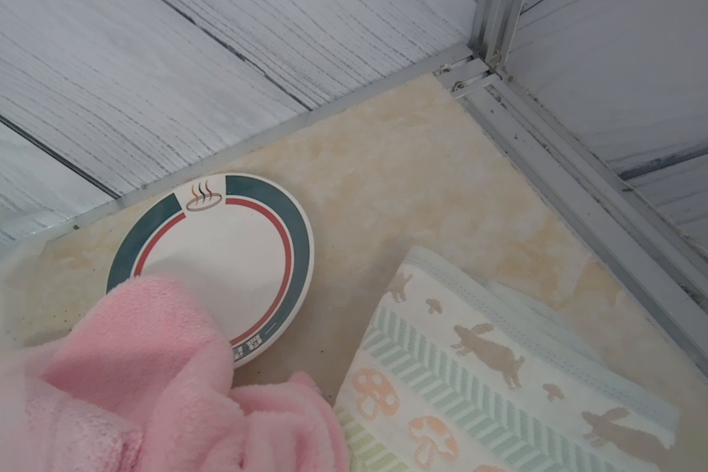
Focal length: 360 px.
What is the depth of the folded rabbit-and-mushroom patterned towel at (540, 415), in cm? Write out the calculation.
True size ≈ 17.8 cm
Edge pixels: (340, 415), (678, 415)
Size in the image = 678 − 340 = 338 px
Distance = focal length × true size / size in the image = 360 × 17.8 / 338 = 19.0 cm
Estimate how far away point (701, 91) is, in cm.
24.7
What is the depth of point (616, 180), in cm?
31.9
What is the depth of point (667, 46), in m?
0.26
